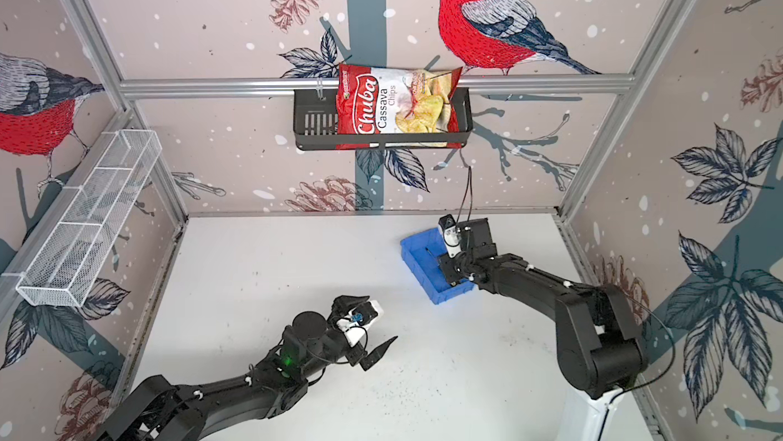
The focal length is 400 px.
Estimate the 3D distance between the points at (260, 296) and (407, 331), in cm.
39.6
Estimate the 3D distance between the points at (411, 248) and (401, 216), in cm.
18.8
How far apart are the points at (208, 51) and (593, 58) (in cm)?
87.0
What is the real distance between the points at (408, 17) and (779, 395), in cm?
95.2
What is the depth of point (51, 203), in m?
0.749
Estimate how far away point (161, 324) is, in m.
1.009
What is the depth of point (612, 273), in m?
1.062
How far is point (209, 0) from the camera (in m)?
0.834
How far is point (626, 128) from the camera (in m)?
1.011
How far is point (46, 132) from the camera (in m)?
0.756
